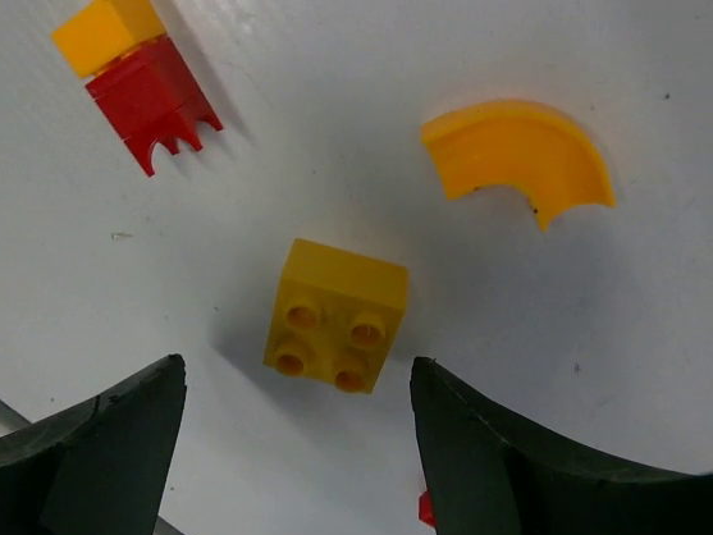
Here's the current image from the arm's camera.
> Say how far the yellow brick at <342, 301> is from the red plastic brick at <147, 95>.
~6.3 centimeters
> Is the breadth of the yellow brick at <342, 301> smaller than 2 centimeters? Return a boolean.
False
